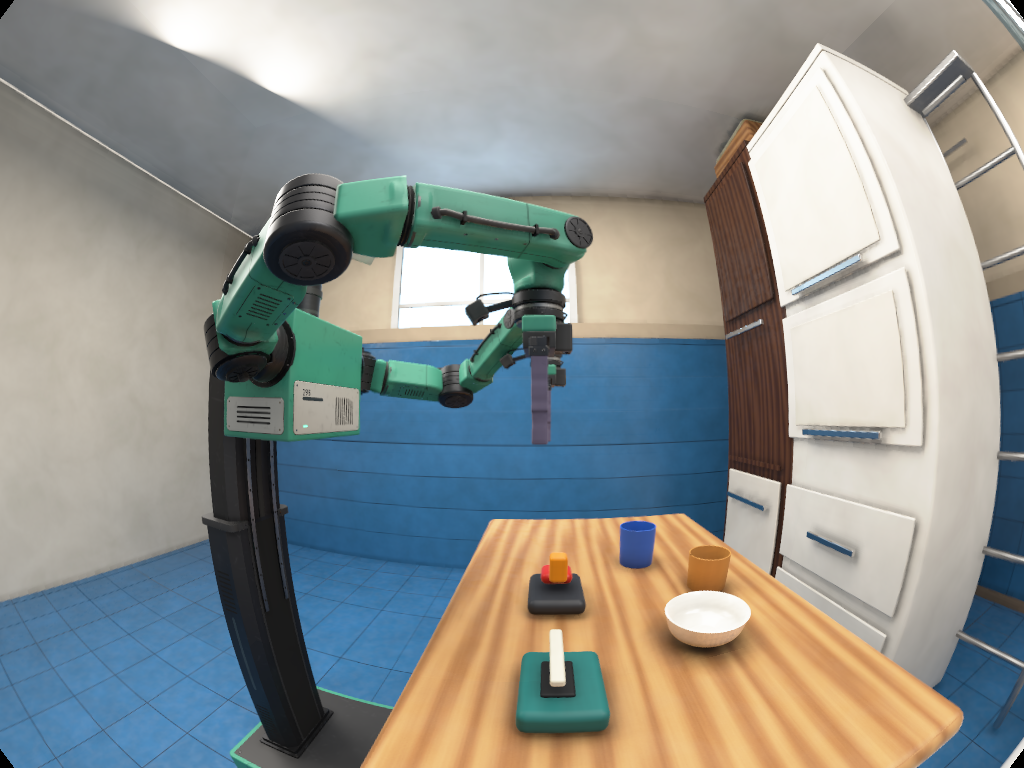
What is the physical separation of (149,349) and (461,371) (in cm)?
259.2

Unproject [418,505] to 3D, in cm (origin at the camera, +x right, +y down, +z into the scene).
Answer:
(-64.1, 83.3, 245.6)

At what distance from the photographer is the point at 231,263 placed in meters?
2.602

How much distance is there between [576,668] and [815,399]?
1.268m

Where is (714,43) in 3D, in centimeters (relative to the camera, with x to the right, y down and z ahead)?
(91.3, -153.5, 103.6)

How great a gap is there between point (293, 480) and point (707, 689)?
299.4 centimetres

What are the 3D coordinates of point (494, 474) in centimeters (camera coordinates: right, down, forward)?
(-11.5, 59.2, 243.2)

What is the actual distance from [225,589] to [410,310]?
90.00 inches

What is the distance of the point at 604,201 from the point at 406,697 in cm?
295.2

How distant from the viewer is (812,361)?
1.063m

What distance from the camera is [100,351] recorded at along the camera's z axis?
4.437 ft

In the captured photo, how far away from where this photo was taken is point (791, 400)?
121.2cm

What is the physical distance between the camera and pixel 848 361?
0.865 meters

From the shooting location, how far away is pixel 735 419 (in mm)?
1721

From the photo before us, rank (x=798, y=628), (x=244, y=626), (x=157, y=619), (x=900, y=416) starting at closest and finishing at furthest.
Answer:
(x=798, y=628), (x=244, y=626), (x=900, y=416), (x=157, y=619)

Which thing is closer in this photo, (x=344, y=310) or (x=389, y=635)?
(x=389, y=635)

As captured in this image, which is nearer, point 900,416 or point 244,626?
point 244,626

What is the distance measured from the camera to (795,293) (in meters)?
1.106

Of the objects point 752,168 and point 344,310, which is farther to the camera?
point 344,310

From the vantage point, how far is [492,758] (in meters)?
0.218

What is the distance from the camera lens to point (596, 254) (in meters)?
2.540

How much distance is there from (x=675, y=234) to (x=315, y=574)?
3.493 metres

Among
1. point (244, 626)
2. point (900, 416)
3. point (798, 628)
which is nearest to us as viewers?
point (798, 628)
